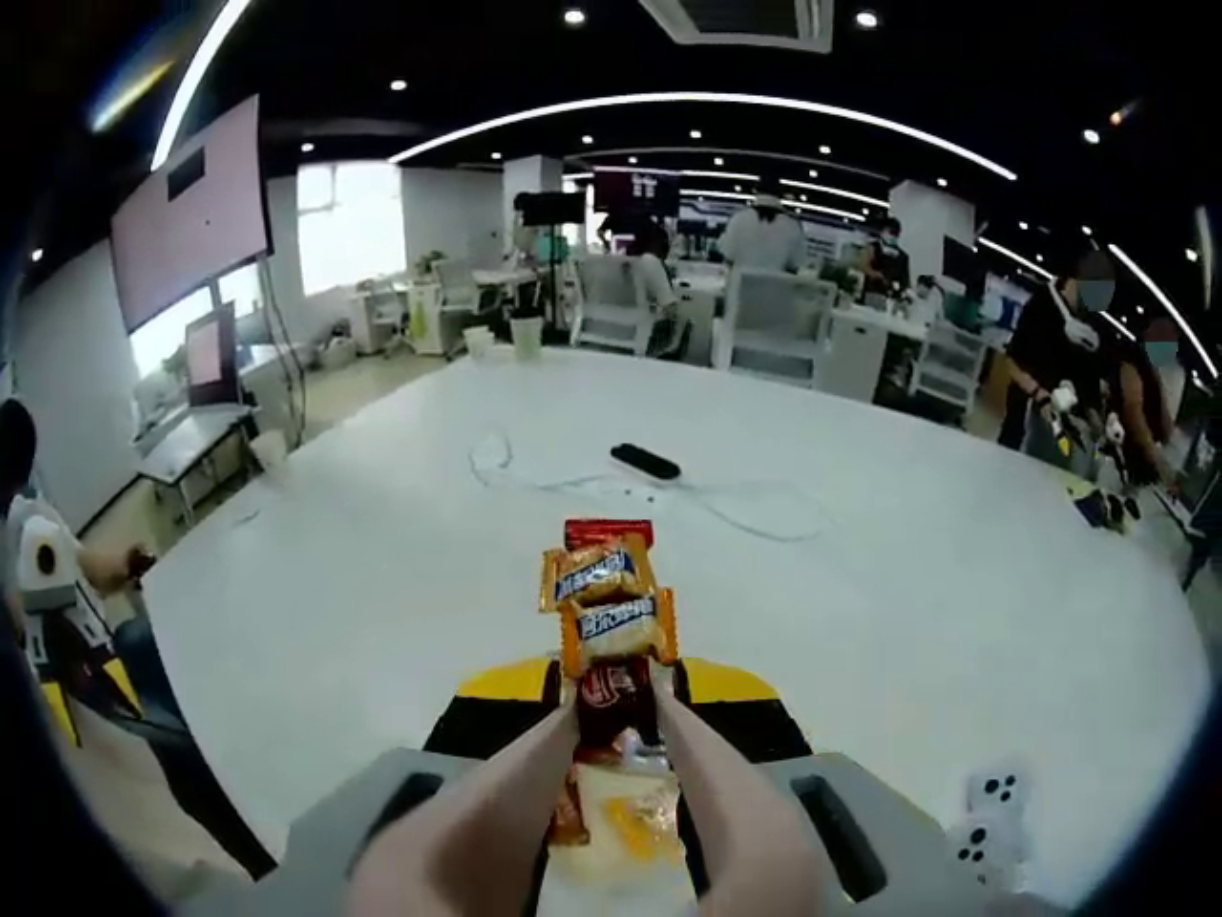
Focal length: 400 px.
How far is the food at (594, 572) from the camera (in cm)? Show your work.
True size ≈ 3.8 cm
Edge pixels: (543, 582), (649, 562)
Apparent size = √((649 - 543)² + (582 - 562)²) = 108 px
Distance from the camera = focal length × true size / apparent size = 400 × 3.8 / 108 = 14.1 cm
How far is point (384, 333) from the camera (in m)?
3.845
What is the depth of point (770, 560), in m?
0.439
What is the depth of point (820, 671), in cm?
31.2
